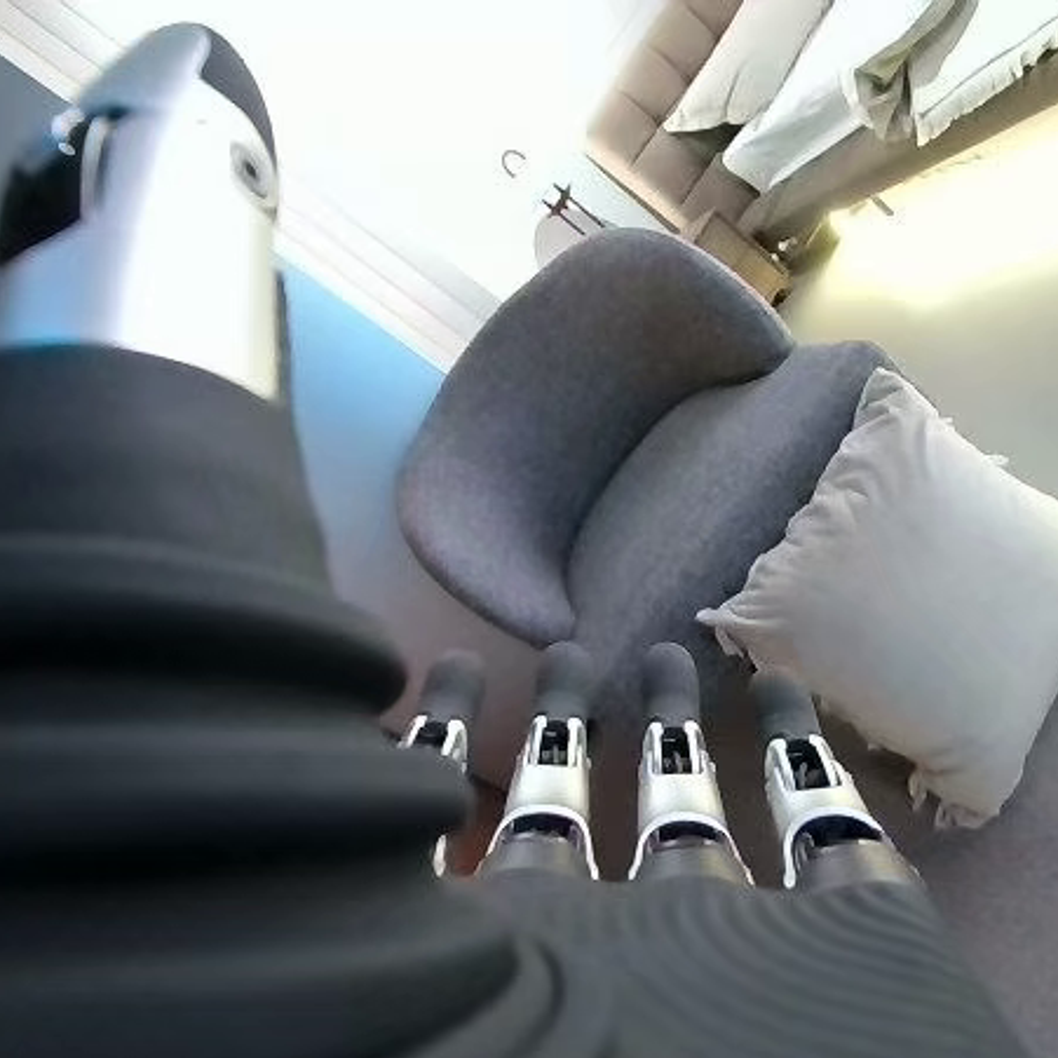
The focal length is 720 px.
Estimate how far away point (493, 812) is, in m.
1.519
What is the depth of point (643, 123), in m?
2.304
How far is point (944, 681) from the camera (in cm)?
77.6
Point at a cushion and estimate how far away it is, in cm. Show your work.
Location: (932, 592)
Opposite edges: (845, 716), (1018, 482)
Size in pixels = √((1018 - 845)² + (716 - 482)²) = 291 px
Real size ≈ 31.9 cm
Distance = focal length · real size / size in pixels = 720 · 31.9 / 291 = 78.9 cm
